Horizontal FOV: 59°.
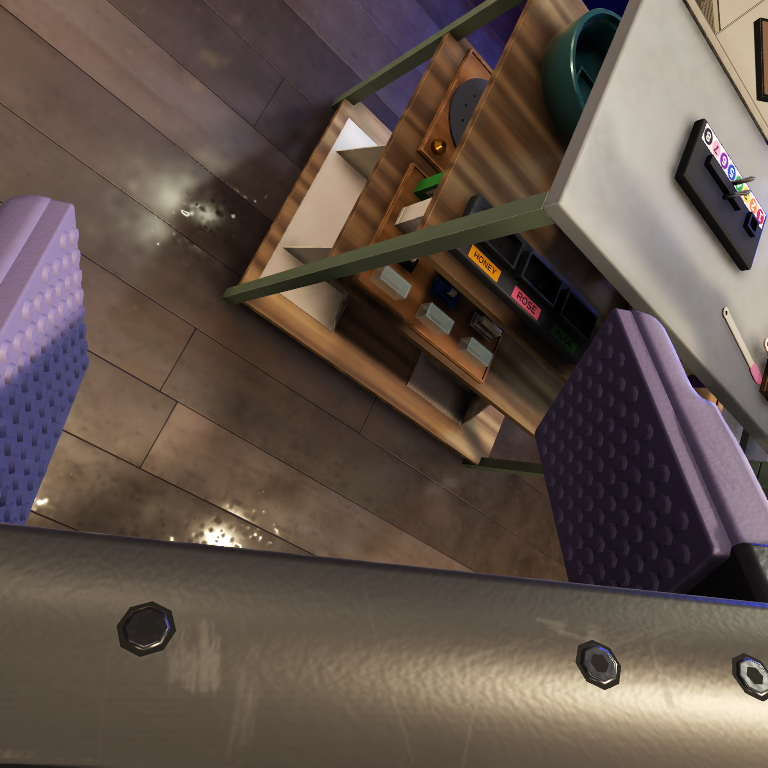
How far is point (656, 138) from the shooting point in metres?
0.762

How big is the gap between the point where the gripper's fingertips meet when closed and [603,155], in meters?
0.660

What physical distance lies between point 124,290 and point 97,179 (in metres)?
0.199

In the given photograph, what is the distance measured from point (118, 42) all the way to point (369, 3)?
0.614 m

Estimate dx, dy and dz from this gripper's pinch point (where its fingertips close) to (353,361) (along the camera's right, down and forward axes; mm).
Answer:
(-58, -39, 1323)

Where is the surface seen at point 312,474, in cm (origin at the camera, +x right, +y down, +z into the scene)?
(-15.4, 19.5, 146.0)

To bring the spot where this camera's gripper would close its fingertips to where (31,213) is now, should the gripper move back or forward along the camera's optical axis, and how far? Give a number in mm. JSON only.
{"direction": "back", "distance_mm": 28}

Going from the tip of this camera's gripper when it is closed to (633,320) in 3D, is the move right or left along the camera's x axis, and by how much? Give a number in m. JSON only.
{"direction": "right", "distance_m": 0.054}

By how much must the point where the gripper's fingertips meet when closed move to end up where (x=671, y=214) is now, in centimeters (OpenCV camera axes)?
(33.8, -18.6, 64.7)

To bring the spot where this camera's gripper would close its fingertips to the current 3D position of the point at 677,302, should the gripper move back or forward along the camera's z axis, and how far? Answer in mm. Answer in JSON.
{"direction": "forward", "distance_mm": 653}

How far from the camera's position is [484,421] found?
1.683 m

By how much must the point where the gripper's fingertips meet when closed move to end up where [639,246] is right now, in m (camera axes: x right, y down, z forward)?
(0.287, -0.141, 0.609)

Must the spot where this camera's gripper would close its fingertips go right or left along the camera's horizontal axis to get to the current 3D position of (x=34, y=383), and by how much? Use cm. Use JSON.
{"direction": "left", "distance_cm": 4.5}

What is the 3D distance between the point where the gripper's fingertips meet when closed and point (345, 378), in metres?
1.384

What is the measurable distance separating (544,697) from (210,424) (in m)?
1.312

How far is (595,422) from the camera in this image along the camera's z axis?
0.412ft

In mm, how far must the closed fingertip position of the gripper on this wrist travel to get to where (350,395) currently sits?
1392

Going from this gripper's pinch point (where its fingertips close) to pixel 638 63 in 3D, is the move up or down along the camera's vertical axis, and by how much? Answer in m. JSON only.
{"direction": "up", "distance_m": 0.342}

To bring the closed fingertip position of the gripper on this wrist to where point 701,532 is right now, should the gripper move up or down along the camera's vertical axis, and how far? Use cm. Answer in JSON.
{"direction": "down", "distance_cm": 3.0}

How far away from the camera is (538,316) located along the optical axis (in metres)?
0.951
